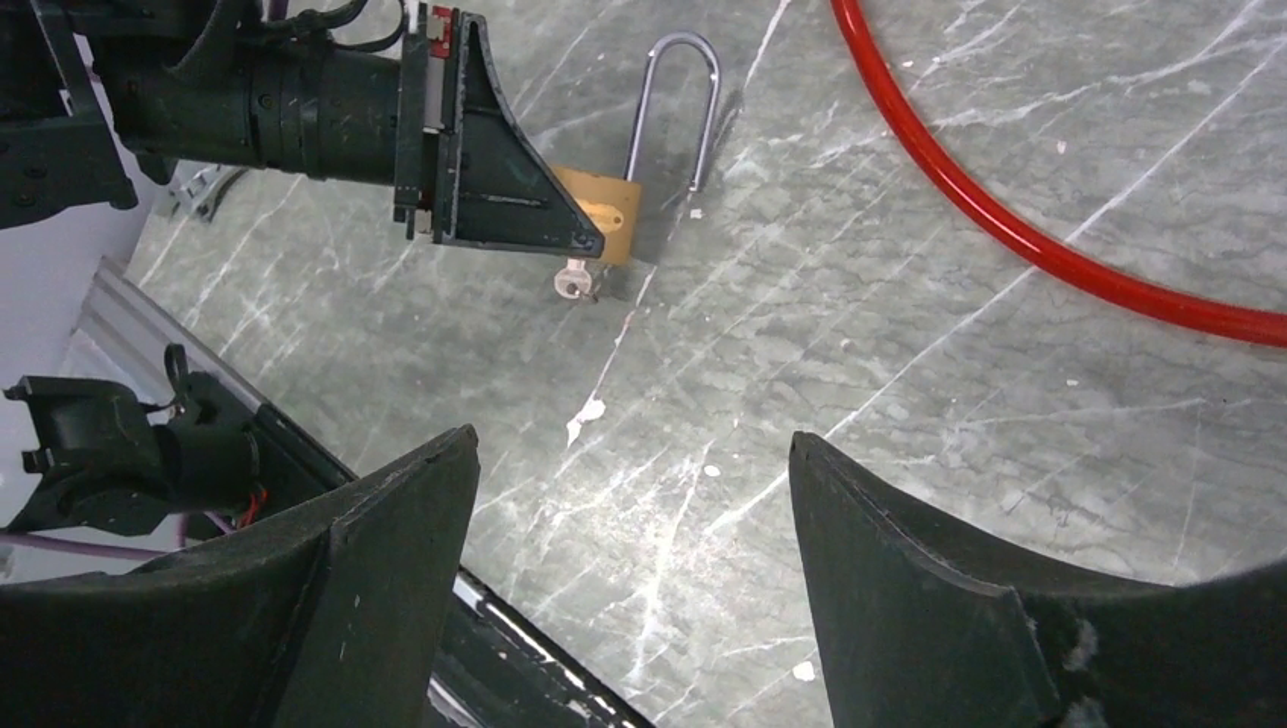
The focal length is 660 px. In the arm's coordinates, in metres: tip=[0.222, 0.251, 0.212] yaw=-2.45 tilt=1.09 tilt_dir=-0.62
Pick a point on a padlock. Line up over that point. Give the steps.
Padlock: pixel (609, 196)
Where the gripper would land: (822, 454)
Offset right in the image ≈ -0.104 m
Offset up in the image ≈ 0.141 m
Image right, in the arm's axes = (cos(yaw), sin(yaw)) = (cos(-2.45), sin(-2.45)) = (-0.770, -0.638)
Image up, in the arm's axes = (-sin(yaw), cos(yaw)) = (0.638, -0.770)
Move = offset right · image right + offset up · image up = -0.104 · (-0.770, -0.638) + 0.141 · (0.638, -0.770) = (0.170, -0.042) m
Target = tip + move = (0.222, 0.251) + (0.170, -0.042) = (0.392, 0.209) m
Length of the move = √(0.170² + (-0.042)²) = 0.175 m
Lined up to begin with (within 0.02 m)? 0.175 ≥ 0.02, so no
